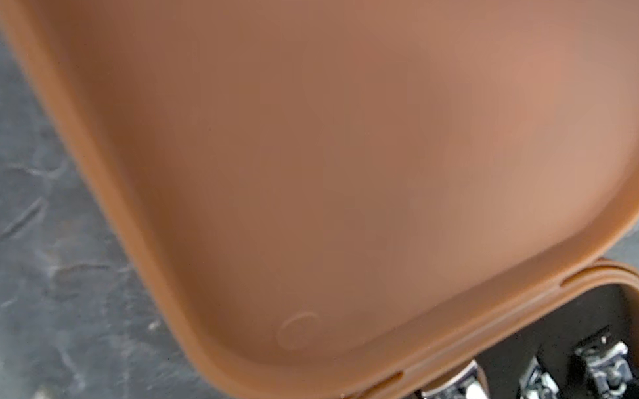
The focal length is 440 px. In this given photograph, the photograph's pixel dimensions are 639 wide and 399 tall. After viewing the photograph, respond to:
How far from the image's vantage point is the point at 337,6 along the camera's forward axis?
78 mm

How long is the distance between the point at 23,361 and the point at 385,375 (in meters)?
0.07

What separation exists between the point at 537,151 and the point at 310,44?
0.183 ft

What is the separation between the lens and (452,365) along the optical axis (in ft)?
0.31

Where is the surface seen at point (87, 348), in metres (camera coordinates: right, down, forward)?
(-0.043, 0.027, 0.084)

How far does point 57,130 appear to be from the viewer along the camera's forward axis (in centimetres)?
7.6

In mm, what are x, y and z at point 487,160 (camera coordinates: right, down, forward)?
(37, -8, 94)

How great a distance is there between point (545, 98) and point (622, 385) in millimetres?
79

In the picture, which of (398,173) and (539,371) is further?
(539,371)

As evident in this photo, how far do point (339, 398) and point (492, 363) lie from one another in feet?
0.14

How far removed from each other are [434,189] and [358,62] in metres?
0.03

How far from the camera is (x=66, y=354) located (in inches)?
3.26

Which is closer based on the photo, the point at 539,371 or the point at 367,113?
the point at 367,113

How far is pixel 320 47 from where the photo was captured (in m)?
0.08

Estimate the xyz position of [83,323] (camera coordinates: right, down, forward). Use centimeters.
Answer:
(-4.3, 2.2, 8.3)

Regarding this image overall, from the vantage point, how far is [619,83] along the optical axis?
10.2 centimetres

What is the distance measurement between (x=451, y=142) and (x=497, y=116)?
1.2 centimetres

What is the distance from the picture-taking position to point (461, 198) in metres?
0.09

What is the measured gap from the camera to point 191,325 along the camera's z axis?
0.275 ft

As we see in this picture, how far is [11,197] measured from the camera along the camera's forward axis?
0.250ft
